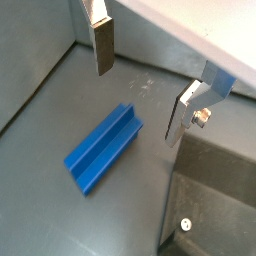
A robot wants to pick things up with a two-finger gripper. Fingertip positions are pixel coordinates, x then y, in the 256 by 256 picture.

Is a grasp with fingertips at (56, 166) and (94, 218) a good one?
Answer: No

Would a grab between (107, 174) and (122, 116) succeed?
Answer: No

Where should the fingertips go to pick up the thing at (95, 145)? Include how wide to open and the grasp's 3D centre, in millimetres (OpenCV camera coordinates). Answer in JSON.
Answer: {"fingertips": [[85, 133], [132, 173]], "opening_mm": 81, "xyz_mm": [-23, 23, 213]}

